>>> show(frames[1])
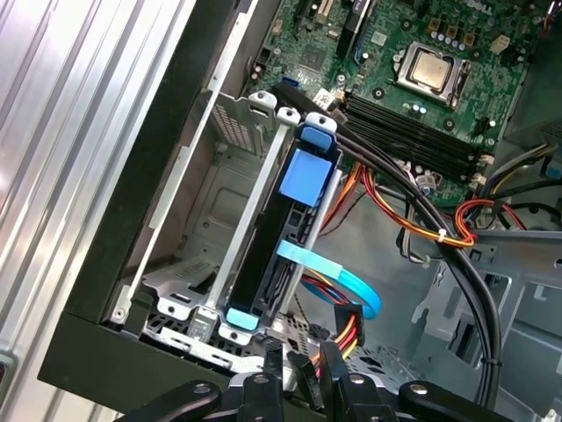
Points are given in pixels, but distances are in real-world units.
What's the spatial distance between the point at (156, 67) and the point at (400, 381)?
36.3 centimeters
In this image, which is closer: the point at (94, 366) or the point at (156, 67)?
the point at (94, 366)
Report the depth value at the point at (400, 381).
27.0 centimeters
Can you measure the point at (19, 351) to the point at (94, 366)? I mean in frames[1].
24.4 centimeters
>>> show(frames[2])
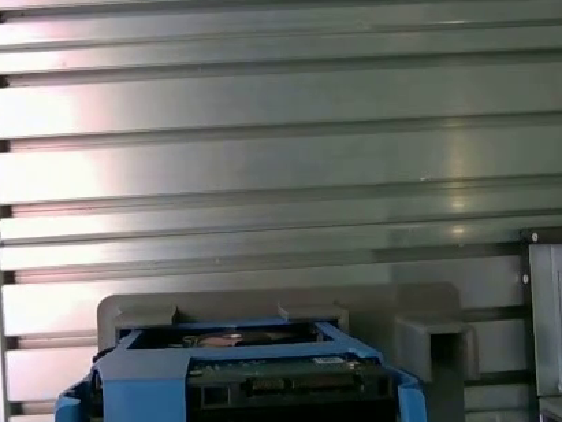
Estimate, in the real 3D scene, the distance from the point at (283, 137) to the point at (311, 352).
16.0 centimeters
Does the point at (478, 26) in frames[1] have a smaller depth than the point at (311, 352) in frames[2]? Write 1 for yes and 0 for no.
0
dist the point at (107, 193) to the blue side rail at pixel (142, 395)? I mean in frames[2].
18.1 centimeters
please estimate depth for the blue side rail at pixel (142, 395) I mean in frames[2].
16.4 centimeters
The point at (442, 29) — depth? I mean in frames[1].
33.7 centimeters
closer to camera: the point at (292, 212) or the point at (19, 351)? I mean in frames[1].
the point at (292, 212)
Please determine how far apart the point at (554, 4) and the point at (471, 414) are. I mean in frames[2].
26.0 centimeters
